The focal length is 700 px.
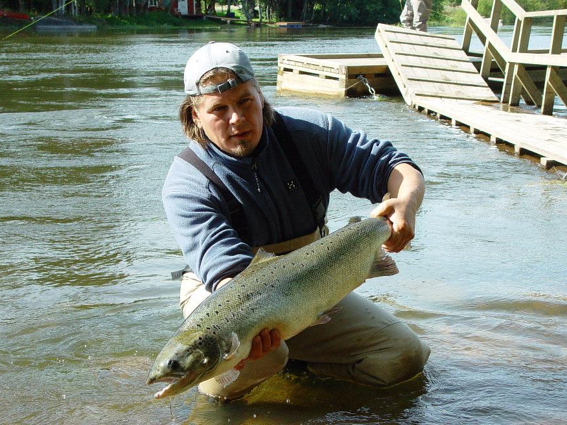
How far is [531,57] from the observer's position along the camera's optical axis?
13824 mm

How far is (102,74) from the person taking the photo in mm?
24657

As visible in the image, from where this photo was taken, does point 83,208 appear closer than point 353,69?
Yes

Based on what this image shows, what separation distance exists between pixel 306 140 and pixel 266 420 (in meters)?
1.53

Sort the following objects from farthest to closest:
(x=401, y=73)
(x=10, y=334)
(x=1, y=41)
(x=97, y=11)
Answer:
(x=97, y=11) → (x=1, y=41) → (x=401, y=73) → (x=10, y=334)

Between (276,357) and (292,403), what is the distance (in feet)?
1.17

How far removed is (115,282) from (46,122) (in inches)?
394

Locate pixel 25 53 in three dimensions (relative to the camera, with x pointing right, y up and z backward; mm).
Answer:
(-12585, 7763, -33973)

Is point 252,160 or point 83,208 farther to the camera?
point 83,208

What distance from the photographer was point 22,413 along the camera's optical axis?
3782 millimetres

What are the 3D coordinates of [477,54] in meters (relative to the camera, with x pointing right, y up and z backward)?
(6.24, 5.10, -22.64)

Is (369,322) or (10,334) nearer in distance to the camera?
(369,322)

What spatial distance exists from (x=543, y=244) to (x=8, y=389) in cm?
474

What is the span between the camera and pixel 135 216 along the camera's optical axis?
7.88m

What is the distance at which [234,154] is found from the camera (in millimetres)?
3719

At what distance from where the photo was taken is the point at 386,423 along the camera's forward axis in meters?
3.57

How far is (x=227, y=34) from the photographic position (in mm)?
61152

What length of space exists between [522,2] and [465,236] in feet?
156

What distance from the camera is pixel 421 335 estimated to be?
4.62 metres

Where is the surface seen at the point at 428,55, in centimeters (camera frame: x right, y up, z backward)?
(359, 388, -1735)

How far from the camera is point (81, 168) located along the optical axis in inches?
412

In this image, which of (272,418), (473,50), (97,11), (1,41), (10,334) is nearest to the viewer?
(272,418)

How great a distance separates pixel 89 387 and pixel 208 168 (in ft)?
4.90
